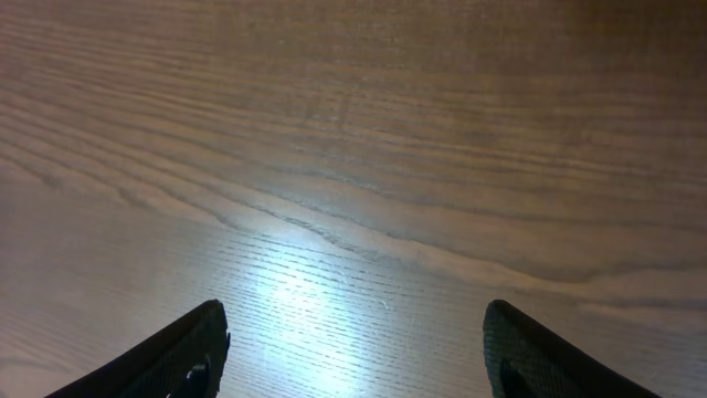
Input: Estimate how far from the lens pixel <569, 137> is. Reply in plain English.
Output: Pixel <569, 137> sits about 206mm away.
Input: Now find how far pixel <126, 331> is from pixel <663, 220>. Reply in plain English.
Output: It's about 404mm.
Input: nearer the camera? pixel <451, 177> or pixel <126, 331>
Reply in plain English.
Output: Going with pixel <451, 177>.
